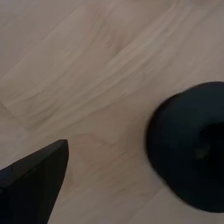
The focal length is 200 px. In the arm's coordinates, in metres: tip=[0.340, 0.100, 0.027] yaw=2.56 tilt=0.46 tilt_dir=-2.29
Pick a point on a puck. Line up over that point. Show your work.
Puck: at (212, 146)
Spot straight below the gripper: (132, 145)
Error right in the picture ≈ 0.039 m
Error up in the picture ≈ 0.001 m
Picture right, in the arm's axes = (cos(yaw), sin(yaw)) = (cos(2.56), sin(2.56)) = (-0.836, 0.549)
Picture up, in the arm's axes = (-sin(yaw), cos(yaw)) = (-0.549, -0.836)
Move = error right · picture right + error up · picture up = 0.039 · (-0.836, 0.549) + 0.001 · (-0.549, -0.836) = (-0.033, 0.021) m
Goal = tip + move = (0.340, 0.100) + (-0.033, 0.021) = (0.307, 0.121) m
Length of the move = √((-0.033)² + 0.021²) = 0.039 m
Lined up before moving (within 0.02 m)? 0.039 ≥ 0.02, so no
